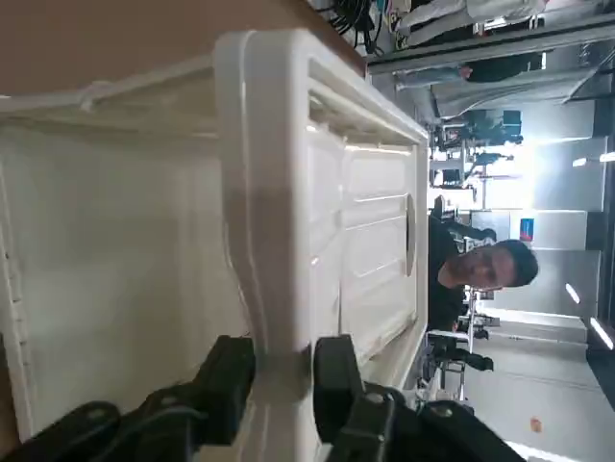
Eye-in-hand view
**Question:** is there a person here
**Answer:** Yes.

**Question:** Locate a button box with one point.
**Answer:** I can't spot any button box.

